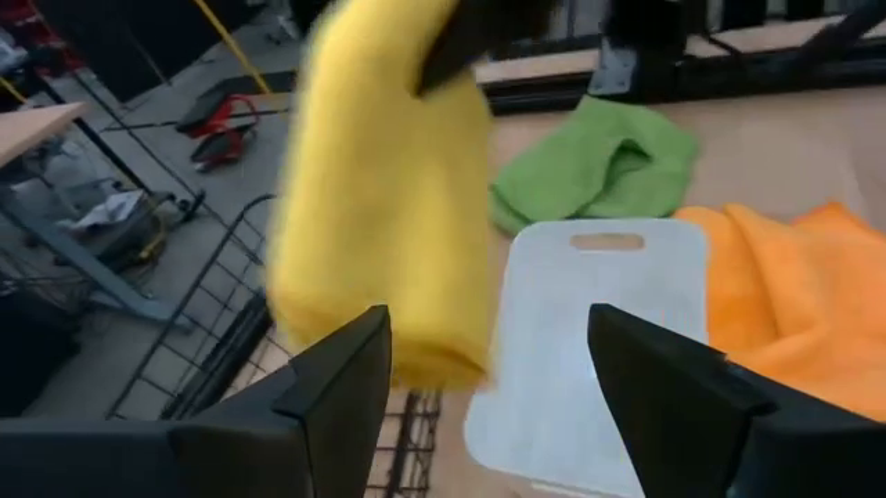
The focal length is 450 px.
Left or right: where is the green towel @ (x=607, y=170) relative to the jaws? right
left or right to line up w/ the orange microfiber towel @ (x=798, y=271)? right
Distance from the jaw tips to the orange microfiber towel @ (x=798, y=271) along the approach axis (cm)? around 20.1 centimeters
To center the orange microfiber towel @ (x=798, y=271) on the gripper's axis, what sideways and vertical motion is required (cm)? right: 24.2 centimeters, down: 6.6 centimeters
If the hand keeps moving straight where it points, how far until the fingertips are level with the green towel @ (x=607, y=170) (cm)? around 37.9 centimeters
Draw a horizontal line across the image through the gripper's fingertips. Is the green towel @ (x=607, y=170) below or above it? above
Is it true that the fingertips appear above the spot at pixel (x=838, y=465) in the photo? yes
